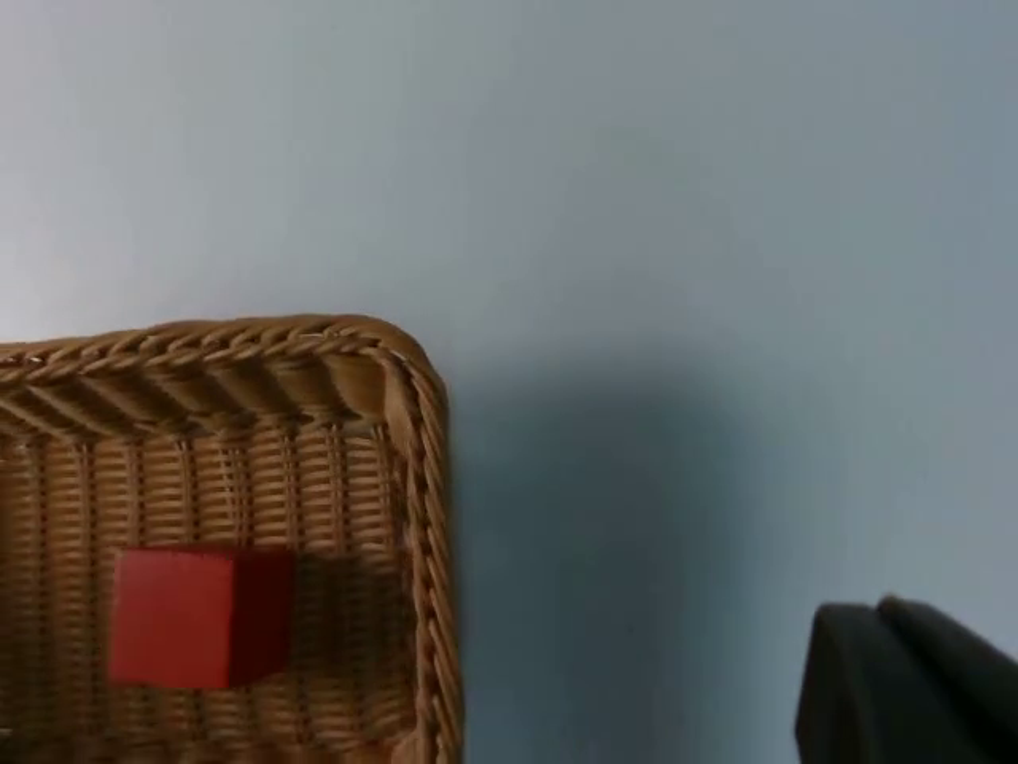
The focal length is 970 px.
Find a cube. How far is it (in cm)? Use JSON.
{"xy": [202, 615], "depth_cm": 36.1}
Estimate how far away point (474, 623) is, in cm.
43.5
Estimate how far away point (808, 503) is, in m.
0.41
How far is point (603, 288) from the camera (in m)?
0.44
